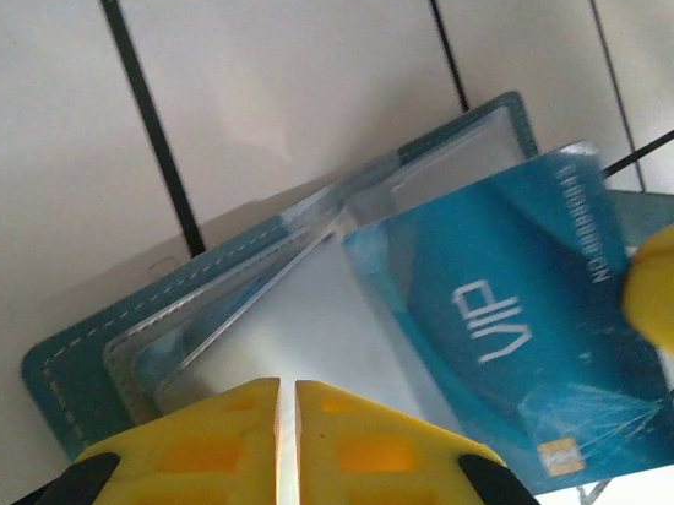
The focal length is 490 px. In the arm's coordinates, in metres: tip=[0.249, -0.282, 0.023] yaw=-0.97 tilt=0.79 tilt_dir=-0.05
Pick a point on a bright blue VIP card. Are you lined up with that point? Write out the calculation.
Bright blue VIP card: pixel (498, 276)
Going straight down, the gripper lands at: (250, 390)
Gap right in the image ≈ 0.042 m
Gap up in the image ≈ 0.024 m
Image right, in the arm's axes = (cos(yaw), sin(yaw)) = (cos(-0.97), sin(-0.97)) = (0.565, -0.825)
Image up, in the arm's axes = (-sin(yaw), cos(yaw)) = (0.825, 0.565)
Move = gap right × image right + gap up × image up = 0.042 × (0.565, -0.825) + 0.024 × (0.825, 0.565) = (0.044, -0.021) m
New position = tip + move = (0.249, -0.282) + (0.044, -0.021) = (0.293, -0.303) m
Distance to move = √(0.044² + (-0.021)²) = 0.049 m
Lined up (within 0.02 m)? 0.049 ≥ 0.02, so no
